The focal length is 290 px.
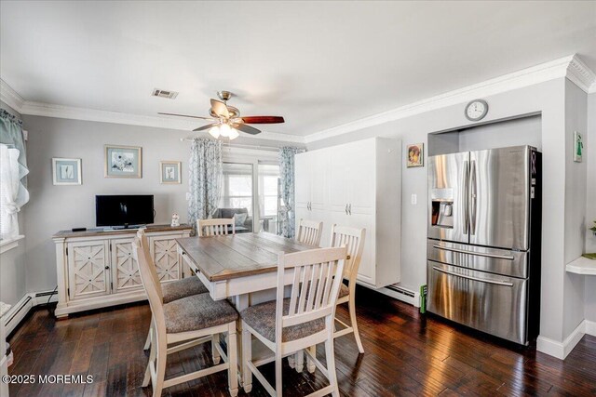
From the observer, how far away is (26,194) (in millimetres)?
3197

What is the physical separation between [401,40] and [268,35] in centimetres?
95

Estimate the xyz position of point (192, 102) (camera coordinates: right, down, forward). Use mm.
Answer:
(-1253, -1137, 3424)

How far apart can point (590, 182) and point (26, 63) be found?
5153 millimetres

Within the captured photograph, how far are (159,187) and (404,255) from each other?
3.51 meters

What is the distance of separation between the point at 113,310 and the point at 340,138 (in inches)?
156

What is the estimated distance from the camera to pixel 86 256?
11.1 feet

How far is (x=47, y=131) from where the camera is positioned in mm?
3545

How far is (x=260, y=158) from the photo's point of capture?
5.10 m

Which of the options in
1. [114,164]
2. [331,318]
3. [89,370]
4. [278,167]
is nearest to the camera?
[331,318]

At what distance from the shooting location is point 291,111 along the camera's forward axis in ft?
12.6

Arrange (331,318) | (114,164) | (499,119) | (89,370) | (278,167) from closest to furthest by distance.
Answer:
(331,318) → (89,370) → (499,119) → (114,164) → (278,167)

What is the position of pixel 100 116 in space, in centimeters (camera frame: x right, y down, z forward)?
(-259, -107, 378)

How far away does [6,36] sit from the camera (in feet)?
6.41

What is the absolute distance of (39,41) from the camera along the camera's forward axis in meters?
2.03

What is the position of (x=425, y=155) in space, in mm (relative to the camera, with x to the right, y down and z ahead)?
(1529, -515, 3475)

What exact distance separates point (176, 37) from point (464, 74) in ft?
8.13

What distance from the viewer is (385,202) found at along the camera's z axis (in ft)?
11.7

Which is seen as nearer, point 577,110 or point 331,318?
point 331,318

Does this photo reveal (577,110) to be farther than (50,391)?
Yes

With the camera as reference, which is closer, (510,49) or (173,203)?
(510,49)

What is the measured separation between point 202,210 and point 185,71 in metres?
2.25

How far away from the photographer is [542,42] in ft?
6.88
